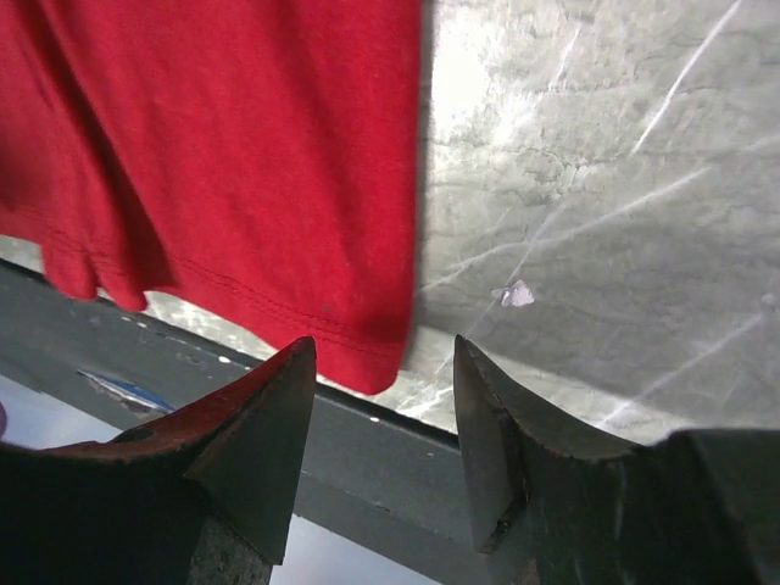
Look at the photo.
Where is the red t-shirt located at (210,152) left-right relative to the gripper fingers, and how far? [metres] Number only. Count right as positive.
-0.054
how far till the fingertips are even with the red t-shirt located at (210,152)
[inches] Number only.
1.8
